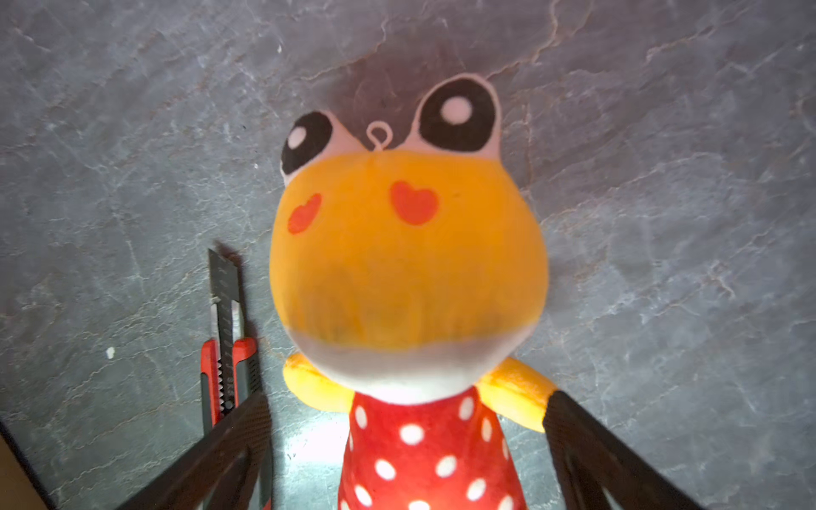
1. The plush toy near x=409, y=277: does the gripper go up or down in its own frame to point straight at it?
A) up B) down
A) up
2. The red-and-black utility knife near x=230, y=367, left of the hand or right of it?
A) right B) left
B) left
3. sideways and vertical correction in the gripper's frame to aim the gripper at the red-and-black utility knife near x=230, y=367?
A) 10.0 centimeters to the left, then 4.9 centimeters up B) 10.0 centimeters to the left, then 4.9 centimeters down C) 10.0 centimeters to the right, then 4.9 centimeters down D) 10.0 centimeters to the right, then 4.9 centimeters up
B) 10.0 centimeters to the left, then 4.9 centimeters down
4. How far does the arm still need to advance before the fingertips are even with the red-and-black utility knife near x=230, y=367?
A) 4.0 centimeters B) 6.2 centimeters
B) 6.2 centimeters
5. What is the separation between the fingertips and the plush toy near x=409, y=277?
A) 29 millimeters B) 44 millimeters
B) 44 millimeters
